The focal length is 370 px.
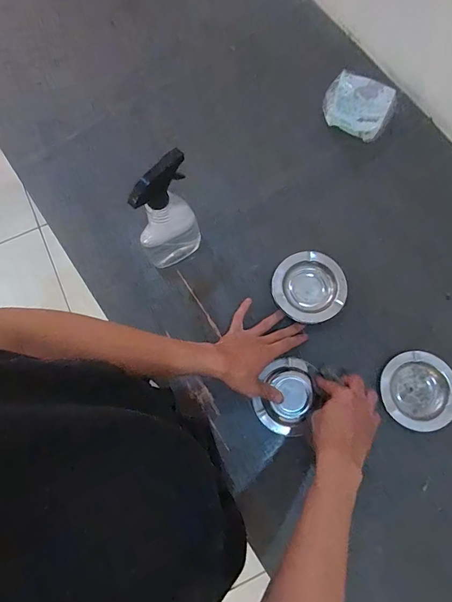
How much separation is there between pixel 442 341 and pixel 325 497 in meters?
0.342

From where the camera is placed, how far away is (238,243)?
0.662 metres

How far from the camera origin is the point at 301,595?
342 mm

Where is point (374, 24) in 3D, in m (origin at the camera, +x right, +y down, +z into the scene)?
(0.286, -0.533, 0.722)

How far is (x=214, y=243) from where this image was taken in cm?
65.6

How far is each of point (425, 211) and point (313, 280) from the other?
0.261m

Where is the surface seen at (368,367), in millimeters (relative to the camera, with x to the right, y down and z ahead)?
(226, 105, 593)

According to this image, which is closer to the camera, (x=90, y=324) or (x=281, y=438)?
(x=90, y=324)

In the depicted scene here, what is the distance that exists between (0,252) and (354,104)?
4.285 feet

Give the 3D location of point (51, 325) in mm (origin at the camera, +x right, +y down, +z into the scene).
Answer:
(-175, 24, 374)

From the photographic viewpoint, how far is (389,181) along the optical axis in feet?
2.257

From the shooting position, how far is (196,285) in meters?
0.639

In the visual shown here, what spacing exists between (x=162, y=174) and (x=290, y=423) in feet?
1.330

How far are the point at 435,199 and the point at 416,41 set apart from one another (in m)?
0.319

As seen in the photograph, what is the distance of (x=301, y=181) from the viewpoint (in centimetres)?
68.6

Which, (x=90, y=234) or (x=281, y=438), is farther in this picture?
(x=90, y=234)

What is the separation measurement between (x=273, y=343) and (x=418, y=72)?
0.621m

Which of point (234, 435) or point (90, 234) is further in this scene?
point (90, 234)

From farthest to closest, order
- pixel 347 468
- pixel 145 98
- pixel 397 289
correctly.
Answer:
pixel 145 98, pixel 397 289, pixel 347 468

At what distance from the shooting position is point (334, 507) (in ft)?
1.363

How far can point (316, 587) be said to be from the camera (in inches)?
13.84

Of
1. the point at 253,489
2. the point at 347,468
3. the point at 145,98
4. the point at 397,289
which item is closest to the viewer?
the point at 347,468

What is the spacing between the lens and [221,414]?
59.7cm
